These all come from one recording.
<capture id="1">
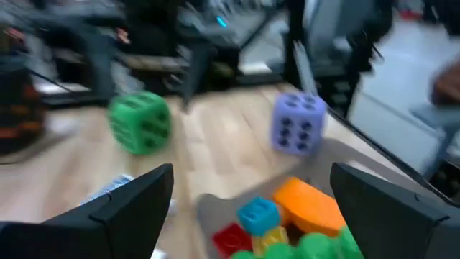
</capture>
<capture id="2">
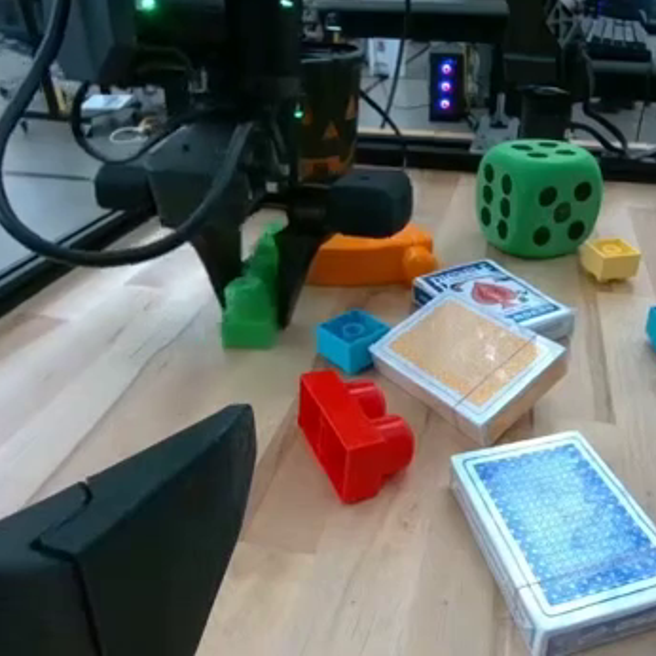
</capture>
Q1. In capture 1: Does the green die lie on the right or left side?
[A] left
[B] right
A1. A

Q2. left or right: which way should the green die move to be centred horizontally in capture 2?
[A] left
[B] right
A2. A

